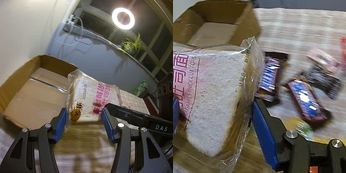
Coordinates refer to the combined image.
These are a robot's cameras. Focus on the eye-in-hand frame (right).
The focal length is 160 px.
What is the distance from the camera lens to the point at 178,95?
0.377 feet

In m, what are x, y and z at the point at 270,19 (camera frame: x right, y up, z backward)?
(0.026, 0.129, -0.307)

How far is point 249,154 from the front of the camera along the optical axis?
198 millimetres

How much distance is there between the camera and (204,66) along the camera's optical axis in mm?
110

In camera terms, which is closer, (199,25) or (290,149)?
(290,149)

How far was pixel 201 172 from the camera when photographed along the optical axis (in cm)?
19.6

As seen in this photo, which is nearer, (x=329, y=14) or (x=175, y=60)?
(x=175, y=60)

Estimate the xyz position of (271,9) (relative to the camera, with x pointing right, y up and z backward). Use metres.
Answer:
(0.032, 0.160, -0.323)

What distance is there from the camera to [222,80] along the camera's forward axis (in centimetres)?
10.7

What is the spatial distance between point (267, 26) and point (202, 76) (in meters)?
0.226

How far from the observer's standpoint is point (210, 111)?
0.349ft

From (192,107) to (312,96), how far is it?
143 mm

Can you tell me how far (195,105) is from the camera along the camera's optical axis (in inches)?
4.33

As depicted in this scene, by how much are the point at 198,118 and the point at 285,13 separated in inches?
10.74

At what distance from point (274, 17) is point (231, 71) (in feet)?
0.794

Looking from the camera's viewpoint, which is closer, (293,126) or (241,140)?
(241,140)

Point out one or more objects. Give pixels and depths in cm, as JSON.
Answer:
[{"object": "checked cloth", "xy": [332, 25], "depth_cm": 25.7}]

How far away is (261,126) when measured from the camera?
0.321 ft
